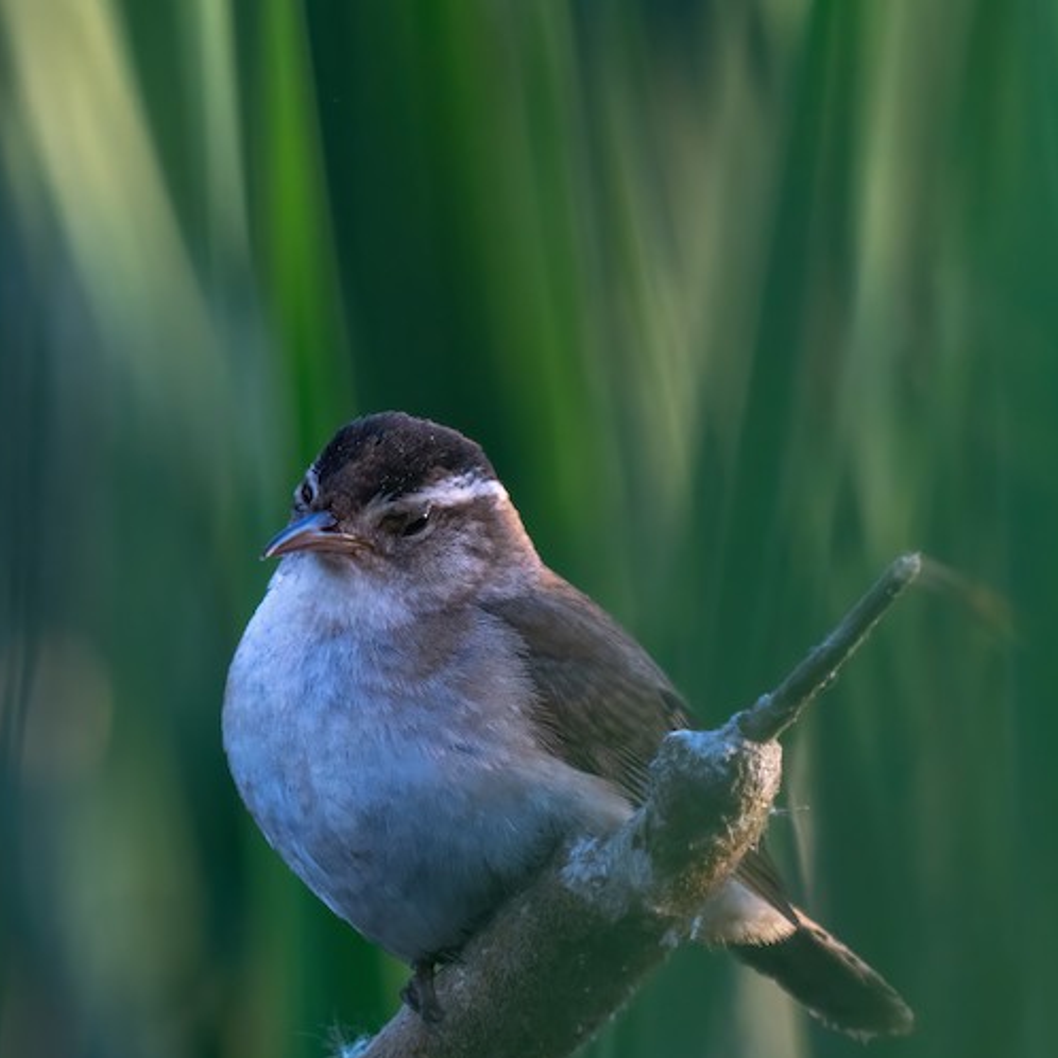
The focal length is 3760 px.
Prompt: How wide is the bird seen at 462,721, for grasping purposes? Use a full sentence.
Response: The real-world width of the bird seen at 462,721 is close to 5.5 centimetres.

